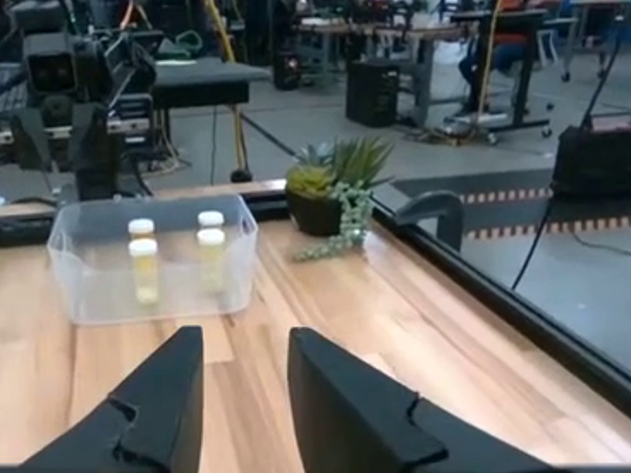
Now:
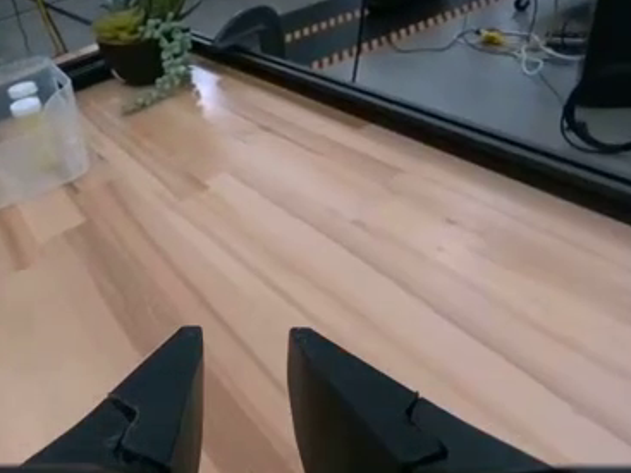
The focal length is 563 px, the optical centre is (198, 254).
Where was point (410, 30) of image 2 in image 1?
[598, 224]
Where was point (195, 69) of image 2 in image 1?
[368, 235]
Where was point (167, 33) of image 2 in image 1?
[352, 198]
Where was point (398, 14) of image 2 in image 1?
[587, 204]
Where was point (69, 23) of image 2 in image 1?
[256, 135]
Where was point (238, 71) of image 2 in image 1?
[410, 249]
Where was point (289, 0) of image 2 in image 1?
[472, 163]
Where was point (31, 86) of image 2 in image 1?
[219, 217]
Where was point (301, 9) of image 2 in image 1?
[482, 174]
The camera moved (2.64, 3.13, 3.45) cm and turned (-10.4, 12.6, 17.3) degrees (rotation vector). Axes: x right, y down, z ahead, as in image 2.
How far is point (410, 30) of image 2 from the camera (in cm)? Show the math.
Same point in image 1: (598, 224)
Lens distortion: small
With the camera's turn undone = (598, 224) rotated by (10.4, -12.6, -17.3) degrees = (410, 37)
Shift in y = 37 - 30 = 7 px, too small to triangulate
Depth: about 295.6 cm
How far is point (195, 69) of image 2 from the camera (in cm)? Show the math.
Same point in image 1: (368, 235)
Lens distortion: small
With the camera's turn undone = (368, 235) rotated by (10.4, -12.6, -17.3) degrees = (215, 103)
Shift in y = 103 - 69 = 34 px
Pixels from centre = 103 - 254 = -151 px
Depth = (focal length * move down - pixels from centre * move ahead) / shift = (563 * 3.13 - (-151) * 3.45) / 34 = (1762.19 - (-520.95)) / 34 = 2283.14 / 34 = 67.2 cm
